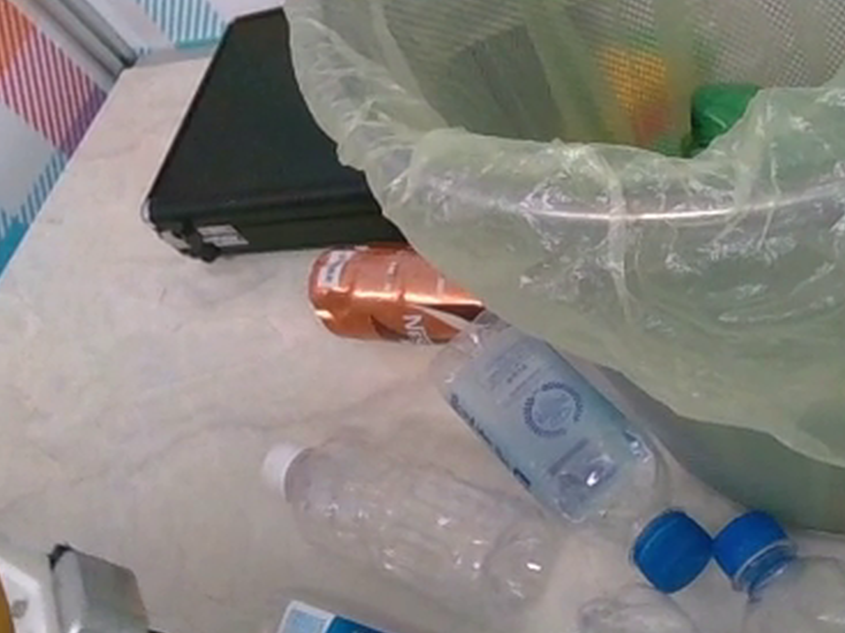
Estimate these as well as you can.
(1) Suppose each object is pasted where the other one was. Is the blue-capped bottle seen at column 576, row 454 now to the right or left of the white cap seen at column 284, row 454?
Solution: Left.
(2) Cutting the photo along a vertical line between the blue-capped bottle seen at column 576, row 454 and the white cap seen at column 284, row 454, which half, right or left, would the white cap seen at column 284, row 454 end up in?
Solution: Left.
